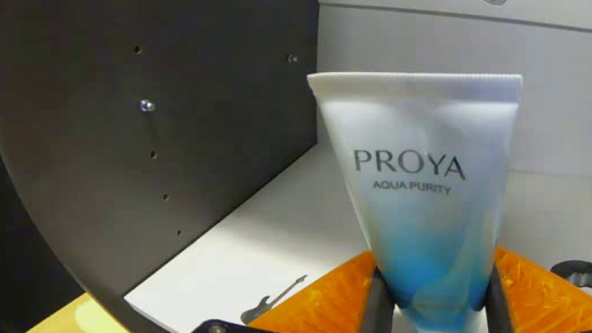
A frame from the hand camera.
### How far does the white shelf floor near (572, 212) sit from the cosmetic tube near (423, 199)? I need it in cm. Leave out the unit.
24.5

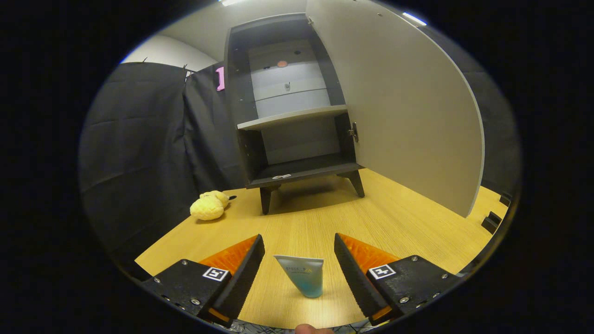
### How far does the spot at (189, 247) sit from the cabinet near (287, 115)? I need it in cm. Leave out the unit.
54.4

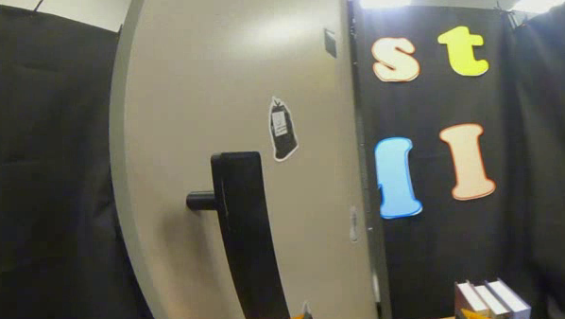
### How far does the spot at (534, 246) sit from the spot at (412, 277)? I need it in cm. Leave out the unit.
47.1

